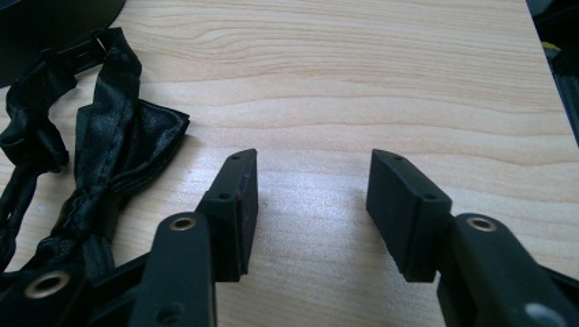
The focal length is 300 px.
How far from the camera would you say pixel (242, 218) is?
7.2cm
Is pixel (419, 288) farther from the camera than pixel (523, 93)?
no
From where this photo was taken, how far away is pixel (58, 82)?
12.9cm
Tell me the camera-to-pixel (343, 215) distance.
11.0cm
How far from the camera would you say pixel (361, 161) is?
12.1cm
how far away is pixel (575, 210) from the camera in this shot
11.0cm
